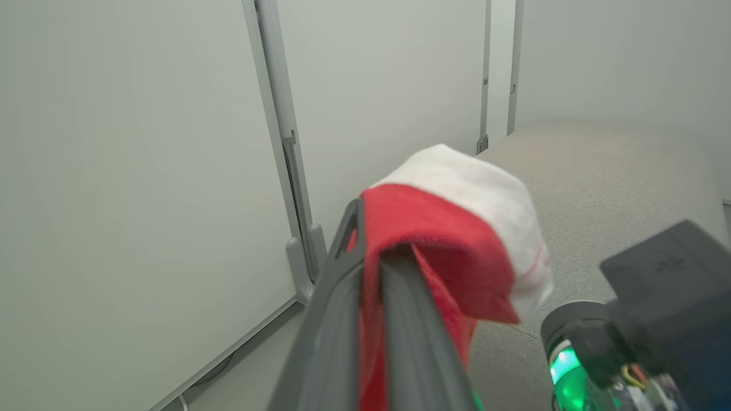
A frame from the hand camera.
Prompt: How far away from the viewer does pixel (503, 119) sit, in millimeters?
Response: 1360 millimeters

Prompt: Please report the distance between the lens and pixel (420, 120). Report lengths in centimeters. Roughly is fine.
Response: 108 centimeters

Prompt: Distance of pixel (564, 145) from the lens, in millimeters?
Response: 929 millimeters

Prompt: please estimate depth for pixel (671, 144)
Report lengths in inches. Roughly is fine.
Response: 36 inches

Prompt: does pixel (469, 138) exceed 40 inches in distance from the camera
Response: yes

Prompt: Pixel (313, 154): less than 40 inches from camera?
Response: yes

